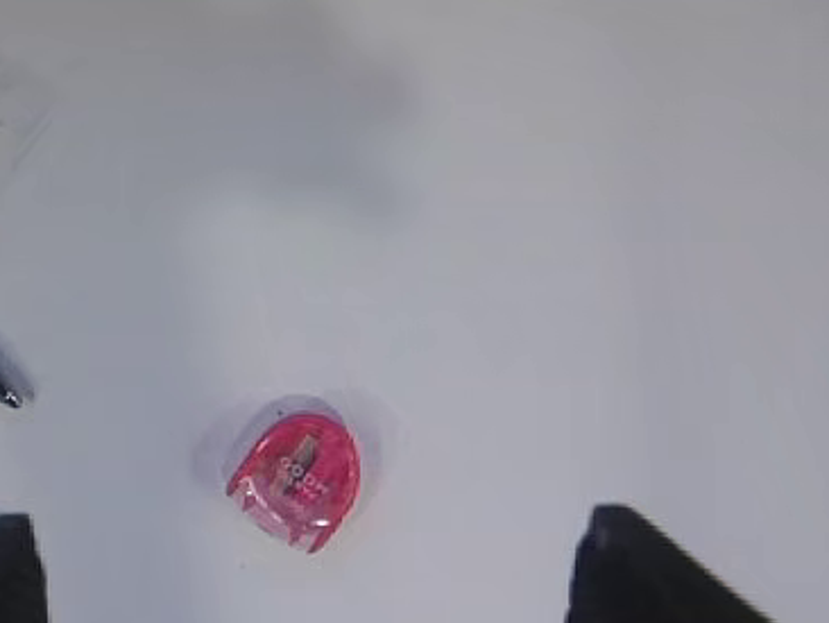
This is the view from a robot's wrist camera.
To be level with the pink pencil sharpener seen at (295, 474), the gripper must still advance 7.7 in.
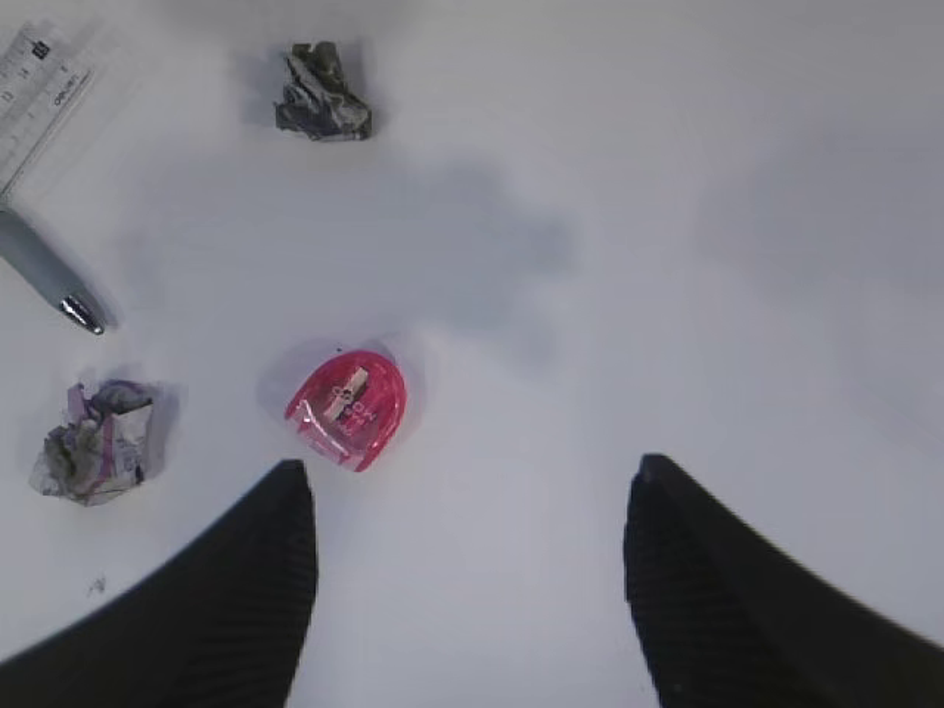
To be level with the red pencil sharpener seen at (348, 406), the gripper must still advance 4.9 in.
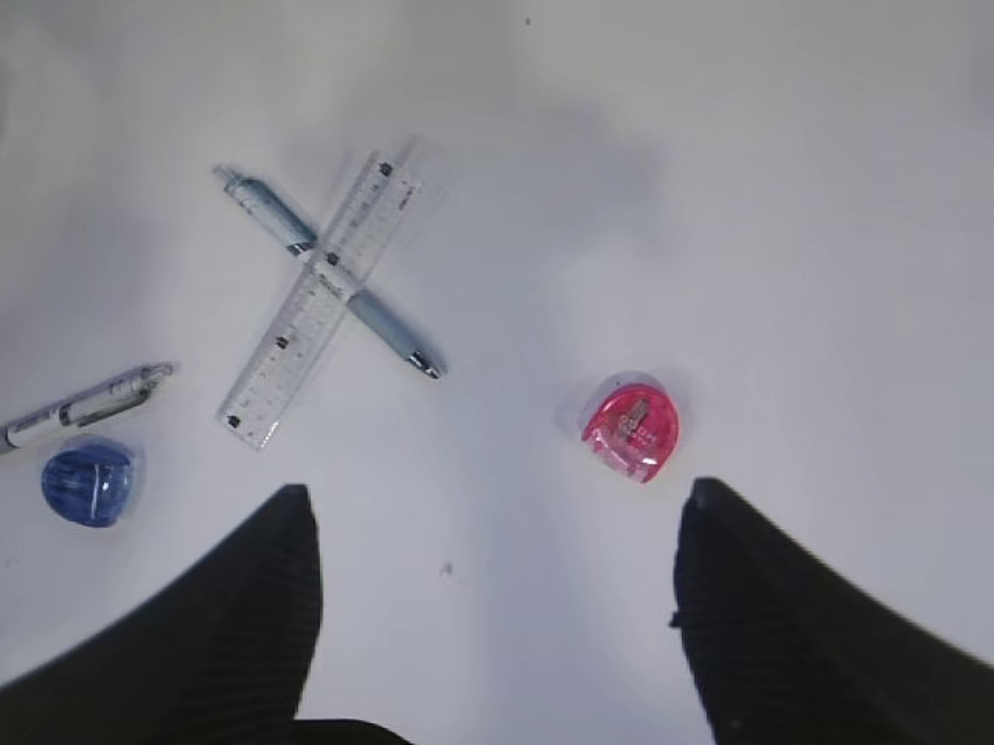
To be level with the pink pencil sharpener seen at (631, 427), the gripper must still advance 7.5 in.
